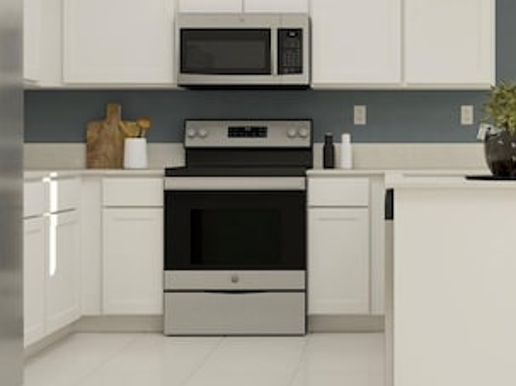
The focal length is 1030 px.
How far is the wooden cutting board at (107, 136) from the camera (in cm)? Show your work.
Edges: (107, 103), (107, 169)
Physical size ≈ 39.0 cm
Size in pixels = 169 − 103 = 66 px
Depth = focal length × physical size / size in pixels = 1030 × 39.0 / 66 = 608.6 cm
